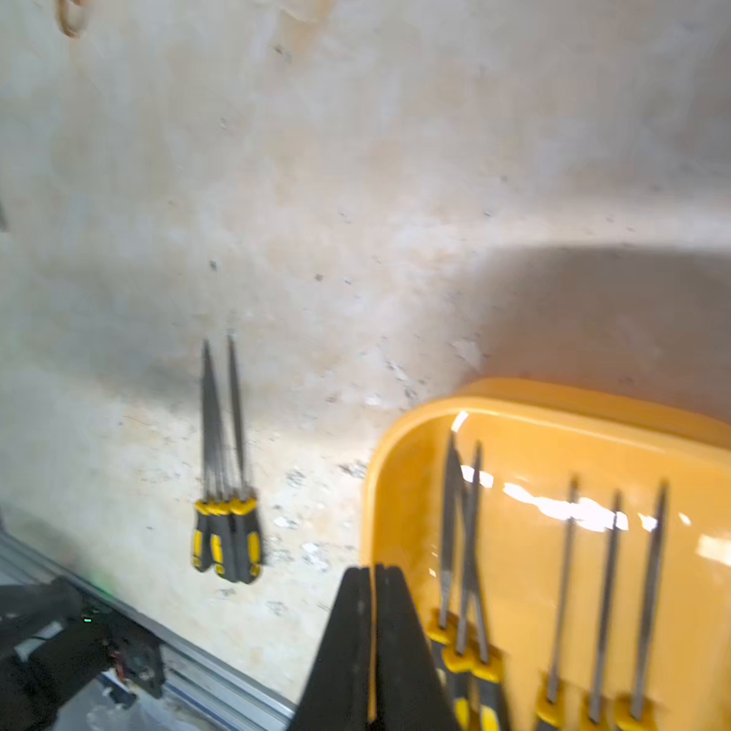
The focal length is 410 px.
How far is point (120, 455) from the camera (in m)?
0.39
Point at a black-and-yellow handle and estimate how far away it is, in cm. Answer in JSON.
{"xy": [243, 508], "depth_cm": 30.2}
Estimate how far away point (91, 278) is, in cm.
34.9
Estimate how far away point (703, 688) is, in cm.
18.7
